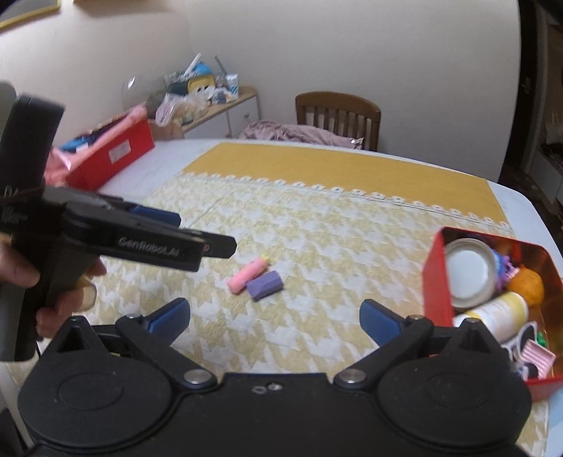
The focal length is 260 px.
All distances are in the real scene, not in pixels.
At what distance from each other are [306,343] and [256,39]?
1290 millimetres

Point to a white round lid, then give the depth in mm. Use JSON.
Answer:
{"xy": [468, 269], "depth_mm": 215}

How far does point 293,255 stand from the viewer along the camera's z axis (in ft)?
1.077

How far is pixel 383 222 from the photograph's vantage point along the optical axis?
1.176ft

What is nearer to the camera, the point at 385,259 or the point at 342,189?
the point at 385,259

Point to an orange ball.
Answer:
(528, 287)

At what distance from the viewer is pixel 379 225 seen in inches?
13.93

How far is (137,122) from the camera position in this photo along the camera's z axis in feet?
2.076

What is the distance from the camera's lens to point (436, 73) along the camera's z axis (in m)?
0.800

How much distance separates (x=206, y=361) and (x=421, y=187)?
44.1cm

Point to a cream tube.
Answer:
(500, 313)

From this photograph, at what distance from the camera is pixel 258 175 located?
0.497 metres

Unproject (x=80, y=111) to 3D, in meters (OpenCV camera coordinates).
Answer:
(-0.656, -0.430, 0.611)

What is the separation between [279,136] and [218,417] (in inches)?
42.00

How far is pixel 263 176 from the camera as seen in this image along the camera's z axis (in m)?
0.491

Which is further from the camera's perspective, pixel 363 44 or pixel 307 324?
pixel 363 44

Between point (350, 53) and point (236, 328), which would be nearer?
point (236, 328)

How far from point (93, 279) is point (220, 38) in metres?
1.273

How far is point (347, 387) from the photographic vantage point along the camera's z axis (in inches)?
2.08

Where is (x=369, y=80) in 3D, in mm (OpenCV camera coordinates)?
(413, -706, 948)
